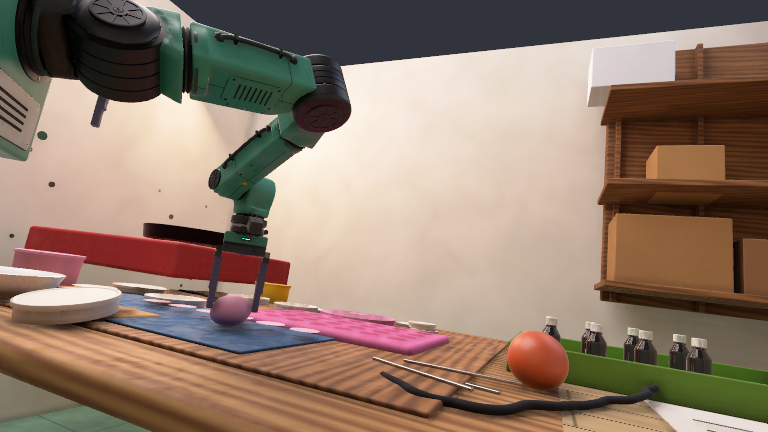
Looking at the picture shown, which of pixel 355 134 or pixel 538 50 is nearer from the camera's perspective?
pixel 538 50

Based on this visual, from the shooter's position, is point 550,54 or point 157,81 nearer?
point 157,81

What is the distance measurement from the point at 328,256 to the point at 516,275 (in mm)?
1249

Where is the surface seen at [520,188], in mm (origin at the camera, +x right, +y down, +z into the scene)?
(817, -165, 2380)

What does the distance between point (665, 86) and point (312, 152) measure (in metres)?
2.19

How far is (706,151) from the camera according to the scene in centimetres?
174.2

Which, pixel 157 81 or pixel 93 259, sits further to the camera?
pixel 93 259

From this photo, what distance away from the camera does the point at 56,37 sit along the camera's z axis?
420mm

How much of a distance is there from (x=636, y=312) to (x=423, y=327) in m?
1.41

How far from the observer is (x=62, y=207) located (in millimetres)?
2080

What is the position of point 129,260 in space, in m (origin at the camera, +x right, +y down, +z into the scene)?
(-0.967, 0.169, 1.512)

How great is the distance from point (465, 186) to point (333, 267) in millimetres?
1043

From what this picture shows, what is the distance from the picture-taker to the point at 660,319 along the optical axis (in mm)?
1988

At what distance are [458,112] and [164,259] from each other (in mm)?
1948

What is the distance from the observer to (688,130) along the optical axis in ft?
6.57

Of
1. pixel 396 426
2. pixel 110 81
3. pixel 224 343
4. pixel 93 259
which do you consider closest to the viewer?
pixel 396 426

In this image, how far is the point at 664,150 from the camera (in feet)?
5.92

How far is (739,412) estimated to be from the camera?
656 millimetres

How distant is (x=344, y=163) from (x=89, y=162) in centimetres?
150.7

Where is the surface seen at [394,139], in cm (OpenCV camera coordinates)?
(7.3, -53.3, 277.4)

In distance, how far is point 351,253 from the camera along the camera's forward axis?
2711 millimetres

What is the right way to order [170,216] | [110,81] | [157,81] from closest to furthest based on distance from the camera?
[110,81] < [157,81] < [170,216]

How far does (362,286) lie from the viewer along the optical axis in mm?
2629
